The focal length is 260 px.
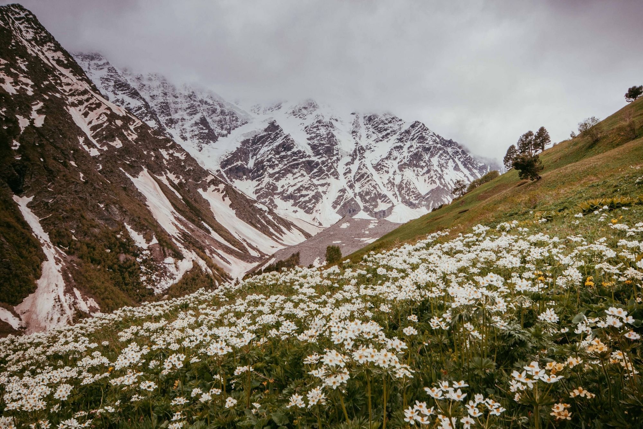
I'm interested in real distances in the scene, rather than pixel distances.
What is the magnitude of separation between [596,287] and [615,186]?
19.7m

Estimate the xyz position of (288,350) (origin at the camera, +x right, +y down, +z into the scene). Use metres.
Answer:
(-0.76, 3.13, 5.93)

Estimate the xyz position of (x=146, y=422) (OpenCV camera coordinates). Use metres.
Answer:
(-3.19, 3.79, 4.71)

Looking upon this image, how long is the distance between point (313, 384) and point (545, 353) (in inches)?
143

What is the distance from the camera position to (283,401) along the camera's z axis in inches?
175

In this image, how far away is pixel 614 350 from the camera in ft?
13.4

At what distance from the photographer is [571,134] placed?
78625mm

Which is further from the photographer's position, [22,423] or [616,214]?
[616,214]

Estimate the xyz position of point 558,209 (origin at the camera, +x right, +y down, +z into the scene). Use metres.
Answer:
(17.05, -0.39, 18.56)

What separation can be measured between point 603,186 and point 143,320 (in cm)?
3291

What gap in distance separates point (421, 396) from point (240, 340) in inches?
136

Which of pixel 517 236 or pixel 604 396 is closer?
pixel 604 396

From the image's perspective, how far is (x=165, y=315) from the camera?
14.2 meters

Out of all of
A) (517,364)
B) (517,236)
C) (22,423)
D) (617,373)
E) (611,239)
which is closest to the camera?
(617,373)

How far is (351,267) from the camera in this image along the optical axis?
54.2ft

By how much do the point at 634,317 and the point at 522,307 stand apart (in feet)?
5.13

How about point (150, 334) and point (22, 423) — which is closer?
point (22, 423)

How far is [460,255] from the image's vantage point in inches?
366

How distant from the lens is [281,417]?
3.83 meters

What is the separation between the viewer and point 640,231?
30.4 ft

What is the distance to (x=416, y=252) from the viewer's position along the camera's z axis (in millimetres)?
12617

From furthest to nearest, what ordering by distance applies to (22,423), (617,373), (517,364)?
(22,423) > (517,364) > (617,373)

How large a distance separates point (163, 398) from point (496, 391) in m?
6.17
